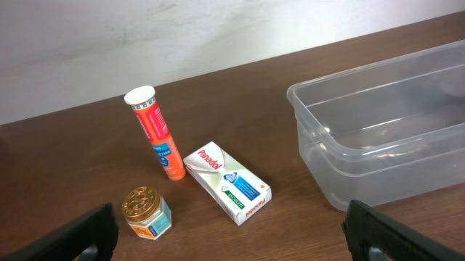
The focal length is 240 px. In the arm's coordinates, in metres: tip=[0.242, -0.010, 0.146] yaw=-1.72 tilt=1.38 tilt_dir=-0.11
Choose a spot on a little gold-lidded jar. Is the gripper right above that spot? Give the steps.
Little gold-lidded jar: at (146, 209)
Going straight down, the gripper lands: below the image
Offset right in the image ≈ -0.110 m
Offset up in the image ≈ 0.088 m
Image right, in the arm's axes = (cos(yaw), sin(yaw)) = (cos(-1.72), sin(-1.72)) = (-0.149, -0.989)
Image up, in the arm's axes = (-sin(yaw), cos(yaw)) = (0.989, -0.149)
Move = offset right * image right + offset up * image up = -0.110 * (-0.149, -0.989) + 0.088 * (0.989, -0.149) = (0.103, 0.096) m
Goal = tip + move = (0.242, -0.010) + (0.103, 0.096) = (0.345, 0.086) m
Distance to move = sqrt(0.103^2 + 0.096^2) = 0.141 m
Lined up (within 0.02 m)? 0.141 >= 0.02, so no
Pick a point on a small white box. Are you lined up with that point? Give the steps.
Small white box: at (240, 191)
Going straight down, the gripper lands: below the image
Offset right in the image ≈ -0.016 m
Offset up in the image ≈ 0.116 m
Image right, in the arm's axes = (cos(yaw), sin(yaw)) = (cos(-1.72), sin(-1.72)) = (-0.149, -0.989)
Image up, in the arm's axes = (-sin(yaw), cos(yaw)) = (0.989, -0.149)
Move = offset right * image right + offset up * image up = -0.016 * (-0.149, -0.989) + 0.116 * (0.989, -0.149) = (0.117, -0.001) m
Goal = tip + move = (0.242, -0.010) + (0.117, -0.001) = (0.359, -0.011) m
Distance to move = sqrt(0.117^2 + (-0.001)^2) = 0.117 m
Lined up (within 0.02 m)? 0.117 >= 0.02, so no
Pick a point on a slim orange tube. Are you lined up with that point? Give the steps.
Slim orange tube: at (139, 98)
Going straight down, the gripper lands: below the image
Offset right in the image ≈ -0.107 m
Offset up in the image ≈ 0.169 m
Image right, in the arm's axes = (cos(yaw), sin(yaw)) = (cos(-1.72), sin(-1.72)) = (-0.149, -0.989)
Image up, in the arm's axes = (-sin(yaw), cos(yaw)) = (0.989, -0.149)
Move = offset right * image right + offset up * image up = -0.107 * (-0.149, -0.989) + 0.169 * (0.989, -0.149) = (0.183, 0.081) m
Goal = tip + move = (0.242, -0.010) + (0.183, 0.081) = (0.425, 0.071) m
Distance to move = sqrt(0.183^2 + 0.081^2) = 0.200 m
Lined up (within 0.02 m)? 0.200 >= 0.02, so no
